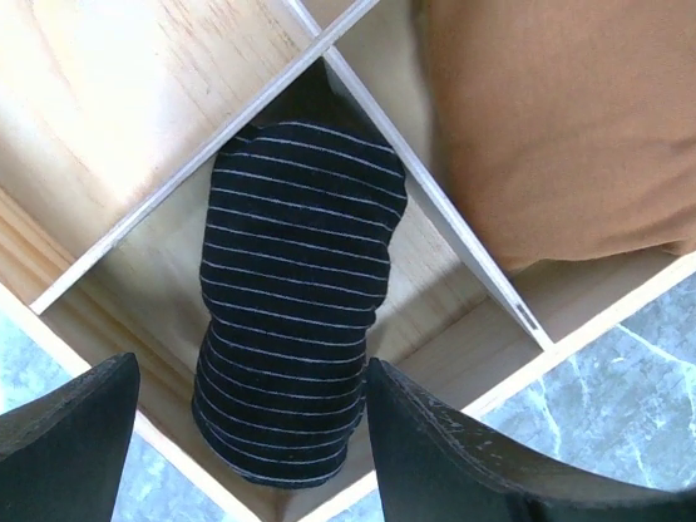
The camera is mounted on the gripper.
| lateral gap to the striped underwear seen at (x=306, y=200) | right by 14 mm |
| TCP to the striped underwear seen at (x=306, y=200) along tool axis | 29 mm |
